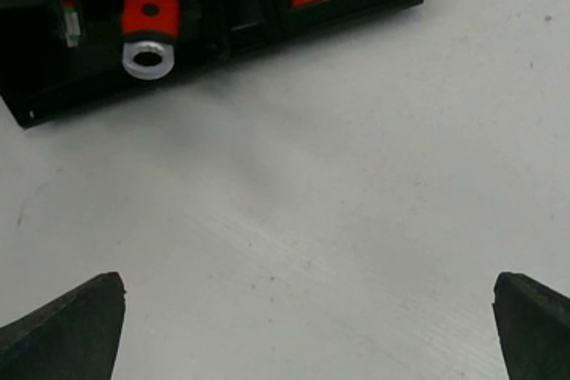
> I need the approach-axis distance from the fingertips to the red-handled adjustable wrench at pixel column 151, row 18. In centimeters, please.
26.6
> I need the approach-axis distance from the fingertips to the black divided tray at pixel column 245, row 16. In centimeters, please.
37.1
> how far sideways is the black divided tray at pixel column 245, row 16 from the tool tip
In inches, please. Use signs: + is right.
-2.0
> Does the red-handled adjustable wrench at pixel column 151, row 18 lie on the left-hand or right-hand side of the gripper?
left
